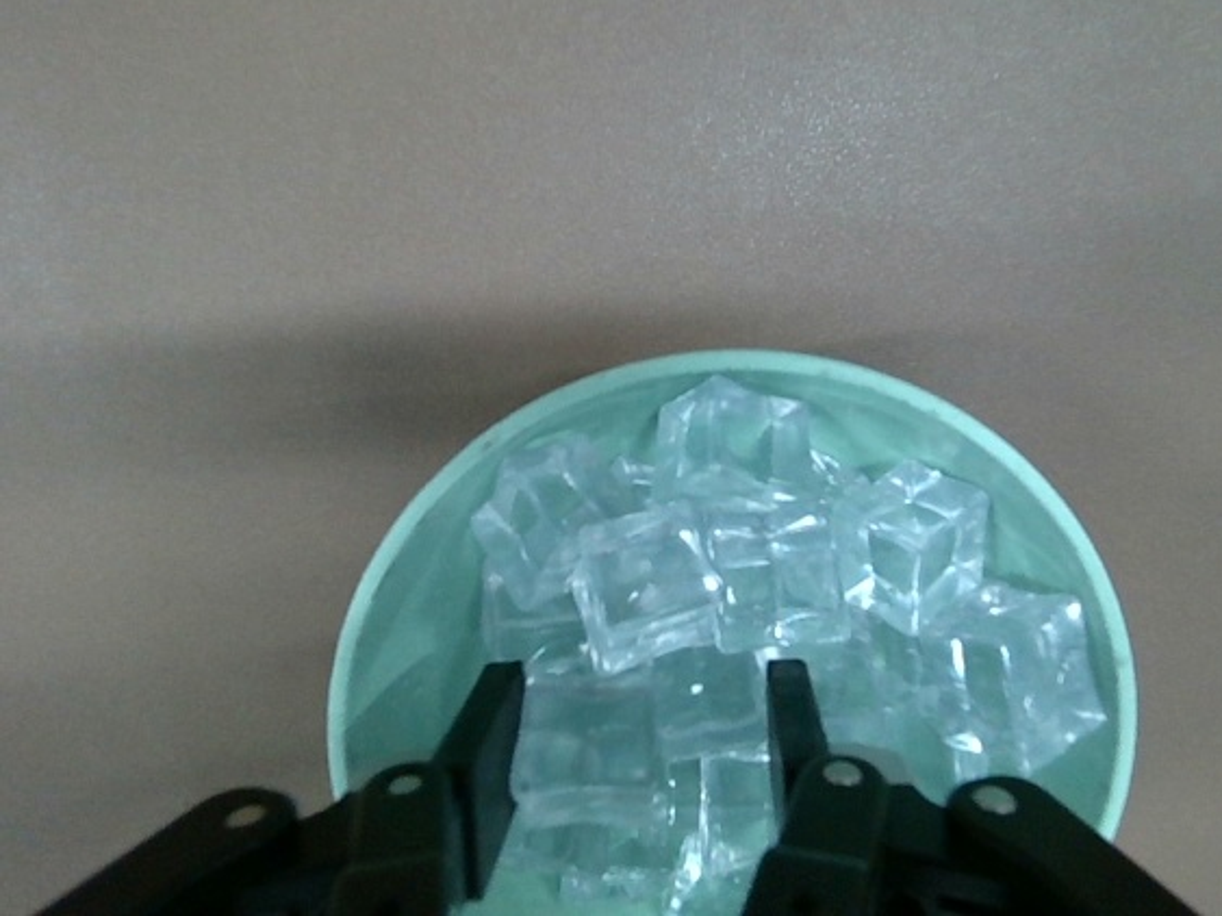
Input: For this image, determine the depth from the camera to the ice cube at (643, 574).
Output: Maybe 15.5 cm.
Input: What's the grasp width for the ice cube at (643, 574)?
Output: My estimate is 2.6 cm.
